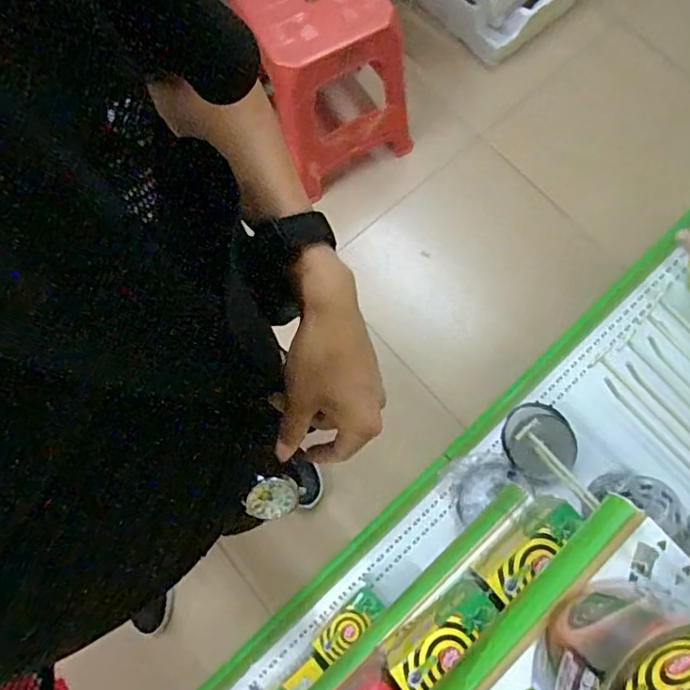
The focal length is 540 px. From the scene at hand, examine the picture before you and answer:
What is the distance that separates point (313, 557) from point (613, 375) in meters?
0.788

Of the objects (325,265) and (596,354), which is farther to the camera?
(596,354)

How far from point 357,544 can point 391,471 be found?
0.616 feet

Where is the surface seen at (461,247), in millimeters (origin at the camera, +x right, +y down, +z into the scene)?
(314, -263, 1442)

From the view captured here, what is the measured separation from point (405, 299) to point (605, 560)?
1.058 meters

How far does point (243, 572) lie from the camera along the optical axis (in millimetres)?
1293

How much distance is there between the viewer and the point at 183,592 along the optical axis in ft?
4.237

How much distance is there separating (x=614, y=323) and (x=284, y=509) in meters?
1.041

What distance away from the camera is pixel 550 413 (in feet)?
3.728

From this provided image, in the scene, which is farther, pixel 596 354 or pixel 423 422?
pixel 423 422

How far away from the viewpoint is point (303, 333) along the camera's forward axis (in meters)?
0.356

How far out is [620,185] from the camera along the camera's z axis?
1.416 m

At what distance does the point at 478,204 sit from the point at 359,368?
1216 millimetres

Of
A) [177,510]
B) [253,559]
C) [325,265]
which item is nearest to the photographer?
[325,265]

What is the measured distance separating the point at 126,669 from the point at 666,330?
55.31 inches

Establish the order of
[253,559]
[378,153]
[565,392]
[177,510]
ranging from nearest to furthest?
[177,510], [565,392], [253,559], [378,153]

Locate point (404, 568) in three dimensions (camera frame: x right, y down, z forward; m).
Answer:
(0.119, 0.438, 1.097)

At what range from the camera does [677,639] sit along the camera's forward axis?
0.961ft

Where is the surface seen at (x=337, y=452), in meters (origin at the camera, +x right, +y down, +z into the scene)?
(-0.005, 0.080, 0.412)

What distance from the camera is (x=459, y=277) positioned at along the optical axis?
1.425 m

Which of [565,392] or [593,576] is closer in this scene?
[593,576]

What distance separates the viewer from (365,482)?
51.63 inches

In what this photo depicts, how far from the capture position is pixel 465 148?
1461 mm
